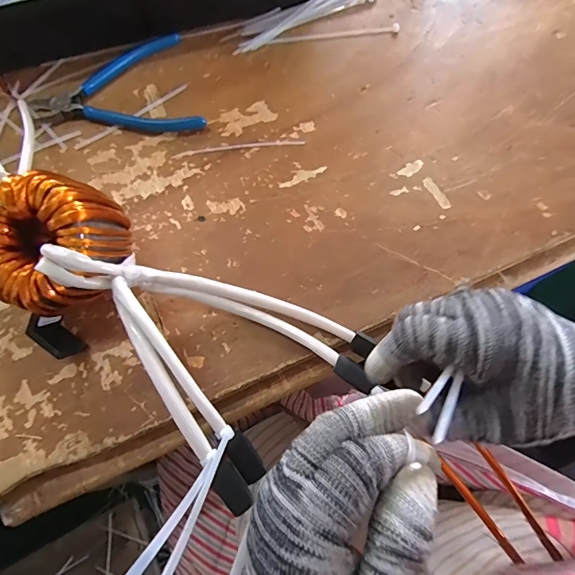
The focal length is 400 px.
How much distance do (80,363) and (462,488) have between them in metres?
0.268

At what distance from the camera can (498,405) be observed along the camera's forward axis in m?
0.203

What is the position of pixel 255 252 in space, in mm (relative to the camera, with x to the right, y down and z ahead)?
(-25, -27, 309)

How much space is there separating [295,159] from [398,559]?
289mm

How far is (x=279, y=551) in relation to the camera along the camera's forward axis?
0.152 meters

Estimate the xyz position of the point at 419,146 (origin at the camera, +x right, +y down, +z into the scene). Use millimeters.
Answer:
(116, -123, 348)

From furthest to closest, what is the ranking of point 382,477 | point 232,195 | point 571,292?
point 571,292 → point 232,195 → point 382,477

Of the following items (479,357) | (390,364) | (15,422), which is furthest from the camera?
(15,422)

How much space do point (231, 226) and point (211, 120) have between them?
0.365ft

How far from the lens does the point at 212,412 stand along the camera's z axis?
229 mm

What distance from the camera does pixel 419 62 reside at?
0.388m

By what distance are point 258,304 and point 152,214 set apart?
0.394 feet

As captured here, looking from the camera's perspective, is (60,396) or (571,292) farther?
(571,292)

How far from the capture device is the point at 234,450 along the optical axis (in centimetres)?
22.8

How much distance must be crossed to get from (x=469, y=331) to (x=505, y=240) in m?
0.150

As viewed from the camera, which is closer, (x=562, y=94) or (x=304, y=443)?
(x=304, y=443)

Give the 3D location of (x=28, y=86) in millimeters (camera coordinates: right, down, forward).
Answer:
(-239, -185, 366)

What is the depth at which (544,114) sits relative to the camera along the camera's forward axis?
35.9 cm

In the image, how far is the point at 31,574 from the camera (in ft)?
2.231

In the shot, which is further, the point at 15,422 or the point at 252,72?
the point at 252,72

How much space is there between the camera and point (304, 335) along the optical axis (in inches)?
10.90

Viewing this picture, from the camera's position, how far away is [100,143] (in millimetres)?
345

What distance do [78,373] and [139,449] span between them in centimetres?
6.6
